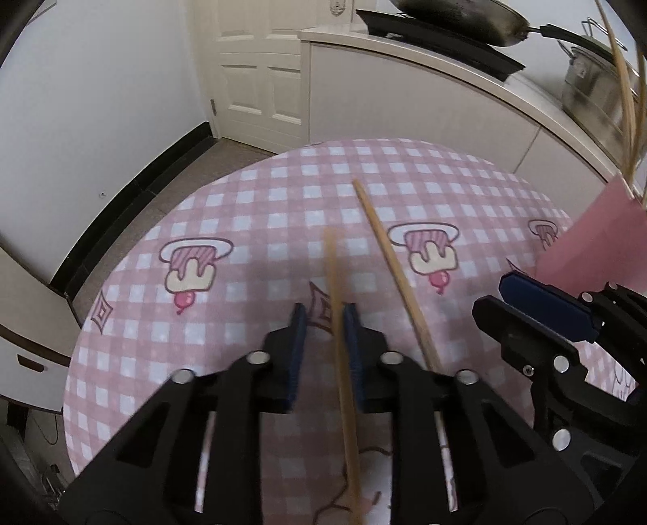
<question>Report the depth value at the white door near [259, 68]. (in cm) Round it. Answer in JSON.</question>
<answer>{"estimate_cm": 89}</answer>
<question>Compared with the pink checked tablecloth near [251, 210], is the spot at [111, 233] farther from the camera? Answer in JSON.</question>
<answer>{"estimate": true}</answer>
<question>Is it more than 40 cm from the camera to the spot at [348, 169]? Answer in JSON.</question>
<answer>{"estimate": false}</answer>
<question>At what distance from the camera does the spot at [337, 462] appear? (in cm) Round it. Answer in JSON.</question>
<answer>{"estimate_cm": 9}</answer>
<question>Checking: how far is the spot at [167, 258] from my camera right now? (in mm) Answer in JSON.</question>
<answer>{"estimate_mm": 141}</answer>
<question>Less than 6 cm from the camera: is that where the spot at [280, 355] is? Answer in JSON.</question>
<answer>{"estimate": false}</answer>
